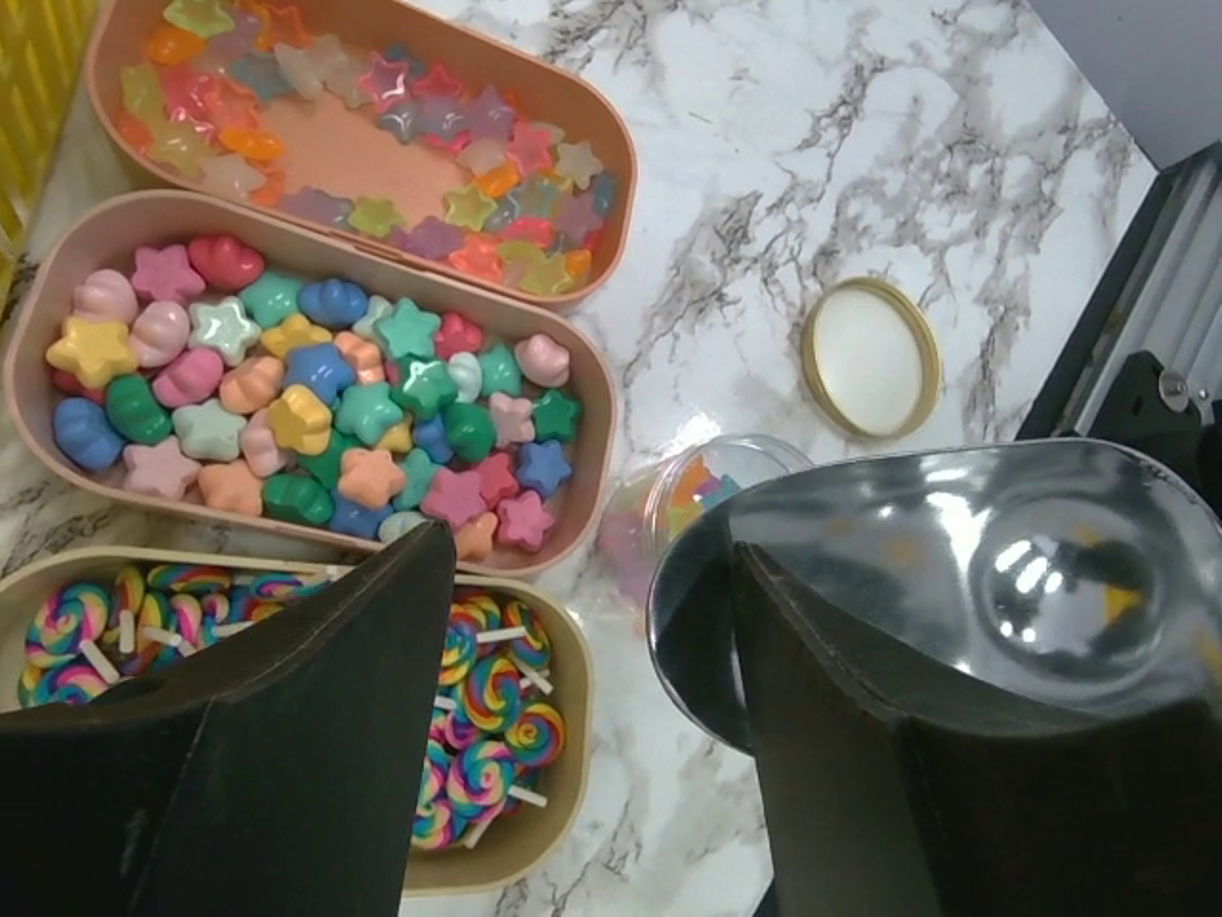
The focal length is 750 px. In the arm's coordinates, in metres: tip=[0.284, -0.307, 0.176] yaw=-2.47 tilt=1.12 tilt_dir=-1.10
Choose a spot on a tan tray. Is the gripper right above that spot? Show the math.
Tan tray: at (520, 841)
Where the gripper would land: (444, 594)
Error right in the picture ~ 0.024 m
Error up in the picture ~ -0.086 m
Picture right, in the arm's axes = (cos(yaw), sin(yaw)) = (cos(-2.47), sin(-2.47)) = (-0.783, -0.622)
Picture up, in the arm's axes = (-sin(yaw), cos(yaw)) = (0.622, -0.783)
Move = error right * picture right + error up * picture up = 0.024 * (-0.783, -0.622) + (-0.086) * (0.622, -0.783) = (-0.072, 0.052) m
New position = tip + move = (0.284, -0.307) + (-0.072, 0.052) = (0.212, -0.255) m
Length of the move = sqrt((-0.072)**2 + 0.052**2) = 0.089 m
Lined up (within 0.02 m)? 0.089 >= 0.02, so no
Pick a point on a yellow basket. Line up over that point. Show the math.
Yellow basket: at (44, 33)
Where the gripper would land: (444, 594)
Error right in the picture ~ -0.140 m
Error up in the picture ~ 0.170 m
Picture right, in the arm's axes = (cos(yaw), sin(yaw)) = (cos(-2.47), sin(-2.47)) = (-0.783, -0.622)
Picture up, in the arm's axes = (-sin(yaw), cos(yaw)) = (0.622, -0.783)
Move = error right * picture right + error up * picture up = -0.140 * (-0.783, -0.622) + 0.170 * (0.622, -0.783) = (0.215, -0.046) m
New position = tip + move = (0.284, -0.307) + (0.215, -0.046) = (0.499, -0.353) m
Length of the move = sqrt(0.215**2 + (-0.046)**2) = 0.220 m
Lined up to begin with (within 0.02 m)? 0.220 >= 0.02, so no
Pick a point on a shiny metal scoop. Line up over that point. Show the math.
Shiny metal scoop: at (1051, 568)
Where the gripper would land: (444, 594)
Error right in the picture ~ 0.094 m
Error up in the picture ~ -0.001 m
Picture right, in the arm's axes = (cos(yaw), sin(yaw)) = (cos(-2.47), sin(-2.47)) = (-0.783, -0.622)
Picture up, in the arm's axes = (-sin(yaw), cos(yaw)) = (0.622, -0.783)
Move = error right * picture right + error up * picture up = 0.094 * (-0.783, -0.622) + (-0.001) * (0.622, -0.783) = (-0.074, -0.058) m
New position = tip + move = (0.284, -0.307) + (-0.074, -0.058) = (0.210, -0.365) m
Length of the move = sqrt((-0.074)**2 + (-0.058)**2) = 0.094 m
Lined up to begin with (within 0.02 m)? 0.094 >= 0.02, so no
